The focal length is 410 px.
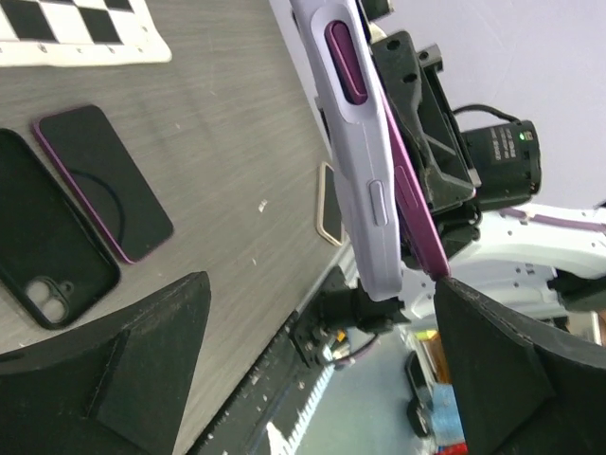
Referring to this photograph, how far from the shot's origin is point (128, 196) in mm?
402

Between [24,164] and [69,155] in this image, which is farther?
[69,155]

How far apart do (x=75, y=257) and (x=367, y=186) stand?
315mm

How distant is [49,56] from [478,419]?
0.43 meters

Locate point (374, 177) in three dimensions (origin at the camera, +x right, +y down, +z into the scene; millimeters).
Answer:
(20, -14, 115)

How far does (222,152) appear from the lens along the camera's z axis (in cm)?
54.8

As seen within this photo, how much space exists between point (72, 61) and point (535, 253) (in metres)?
0.48

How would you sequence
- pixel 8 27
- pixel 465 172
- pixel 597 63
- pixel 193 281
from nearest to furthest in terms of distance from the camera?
pixel 193 281, pixel 465 172, pixel 8 27, pixel 597 63

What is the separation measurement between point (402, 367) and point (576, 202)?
491 millimetres

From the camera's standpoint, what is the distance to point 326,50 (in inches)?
3.72

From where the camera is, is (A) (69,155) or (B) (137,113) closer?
(A) (69,155)

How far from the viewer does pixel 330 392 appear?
0.63 metres

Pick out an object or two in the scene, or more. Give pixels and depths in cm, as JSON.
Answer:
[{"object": "phone", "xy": [413, 213], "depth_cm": 13.0}]

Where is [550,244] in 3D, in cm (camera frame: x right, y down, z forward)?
(23.6, 1.6, 37.3)

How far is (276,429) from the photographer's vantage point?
51.0cm

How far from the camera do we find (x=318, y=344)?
2.040 feet

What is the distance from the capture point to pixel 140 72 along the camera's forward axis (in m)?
0.46

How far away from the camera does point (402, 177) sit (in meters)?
0.13
